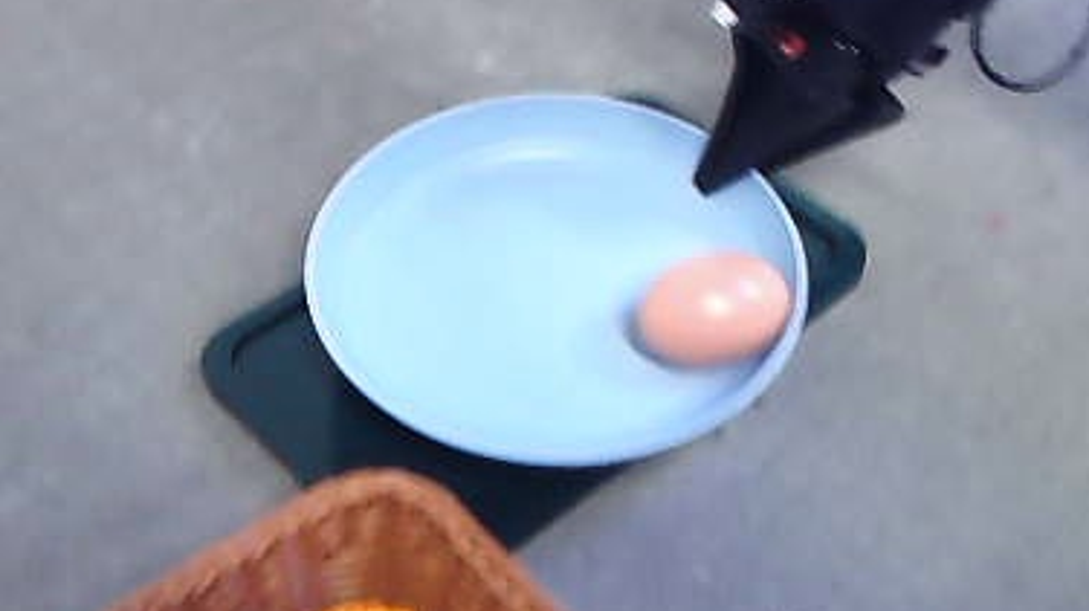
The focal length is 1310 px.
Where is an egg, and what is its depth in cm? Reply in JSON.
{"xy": [716, 308], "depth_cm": 54.3}
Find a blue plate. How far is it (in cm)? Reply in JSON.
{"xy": [490, 247], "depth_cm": 60.6}
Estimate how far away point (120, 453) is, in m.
0.54
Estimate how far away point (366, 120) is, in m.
0.68
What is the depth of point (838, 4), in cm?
53.5
